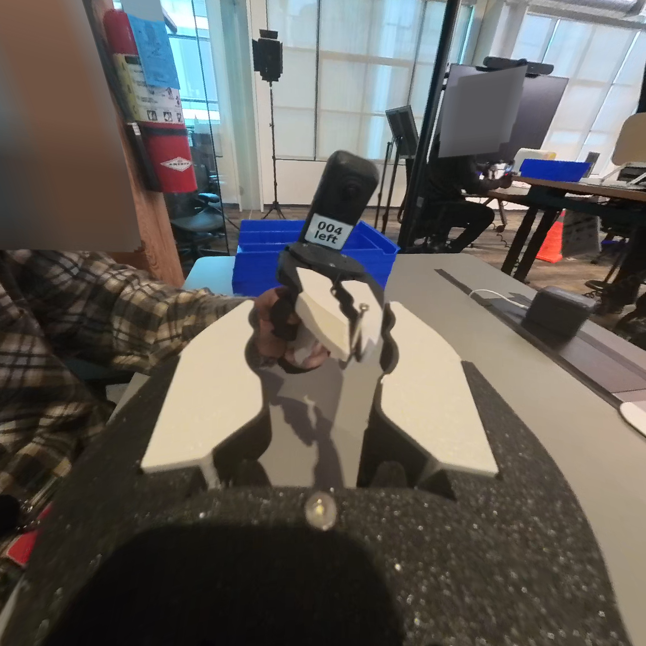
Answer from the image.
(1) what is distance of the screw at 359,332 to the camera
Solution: I'd estimate 0.165 meters.
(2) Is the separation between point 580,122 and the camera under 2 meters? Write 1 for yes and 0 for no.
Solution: 0
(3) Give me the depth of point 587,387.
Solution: About 0.359 meters.
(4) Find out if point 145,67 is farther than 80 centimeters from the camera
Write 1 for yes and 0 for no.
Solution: 0
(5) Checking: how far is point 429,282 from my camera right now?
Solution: Estimated at 0.615 meters.
